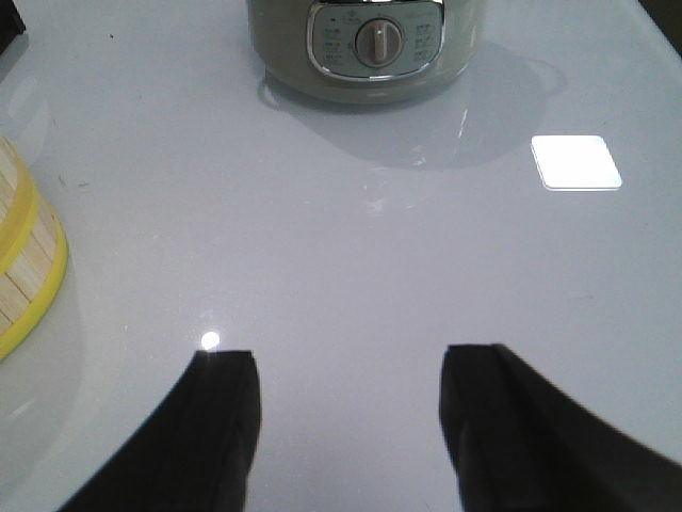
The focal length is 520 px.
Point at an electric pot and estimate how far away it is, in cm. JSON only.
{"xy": [339, 50], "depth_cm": 47.3}
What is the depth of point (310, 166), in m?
0.49
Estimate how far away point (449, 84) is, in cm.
57.7
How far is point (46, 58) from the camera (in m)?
0.63
